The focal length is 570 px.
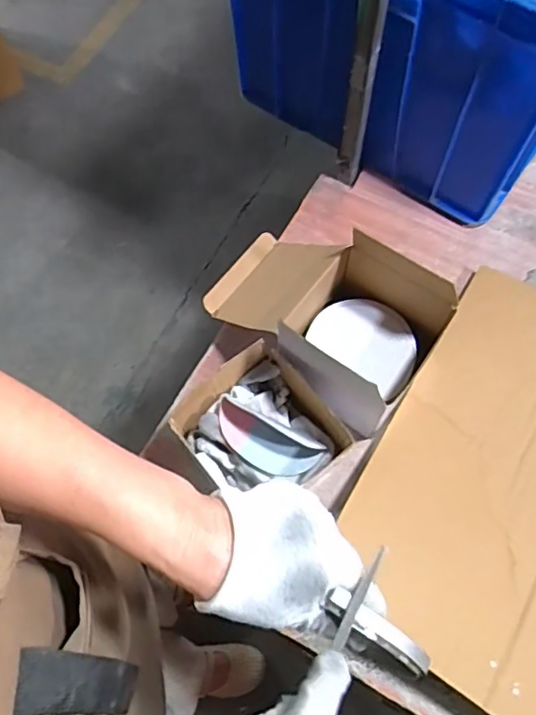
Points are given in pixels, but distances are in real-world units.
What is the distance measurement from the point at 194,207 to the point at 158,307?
355mm

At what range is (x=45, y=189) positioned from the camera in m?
1.698

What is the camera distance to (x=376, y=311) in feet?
2.149

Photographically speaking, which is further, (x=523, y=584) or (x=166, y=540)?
(x=523, y=584)

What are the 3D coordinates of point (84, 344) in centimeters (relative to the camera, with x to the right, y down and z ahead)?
(-48.7, -3.4, 151.1)

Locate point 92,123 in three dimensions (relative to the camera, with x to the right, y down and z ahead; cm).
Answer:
(-55.7, -74.2, 180.2)

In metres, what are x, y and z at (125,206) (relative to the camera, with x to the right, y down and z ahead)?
(-0.427, -0.452, 1.701)

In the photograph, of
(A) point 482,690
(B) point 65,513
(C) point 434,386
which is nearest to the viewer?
(B) point 65,513

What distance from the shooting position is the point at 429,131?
0.734 metres

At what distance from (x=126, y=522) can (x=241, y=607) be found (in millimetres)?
77

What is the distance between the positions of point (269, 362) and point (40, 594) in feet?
1.078

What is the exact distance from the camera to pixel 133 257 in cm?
163.4

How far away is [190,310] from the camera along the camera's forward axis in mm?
1564

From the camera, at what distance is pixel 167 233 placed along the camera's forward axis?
1.669 m

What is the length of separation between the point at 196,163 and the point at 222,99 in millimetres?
234

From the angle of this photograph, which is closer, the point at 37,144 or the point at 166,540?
the point at 166,540

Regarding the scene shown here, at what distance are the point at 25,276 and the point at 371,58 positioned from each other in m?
1.237

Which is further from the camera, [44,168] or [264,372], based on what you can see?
[44,168]

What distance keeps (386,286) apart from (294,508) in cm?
34.0

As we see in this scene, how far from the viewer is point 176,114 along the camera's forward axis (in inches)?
70.62

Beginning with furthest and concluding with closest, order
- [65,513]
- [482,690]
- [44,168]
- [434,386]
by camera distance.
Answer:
[44,168] → [434,386] → [482,690] → [65,513]

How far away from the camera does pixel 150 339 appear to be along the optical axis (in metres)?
1.529

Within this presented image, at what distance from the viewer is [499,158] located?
67.9cm
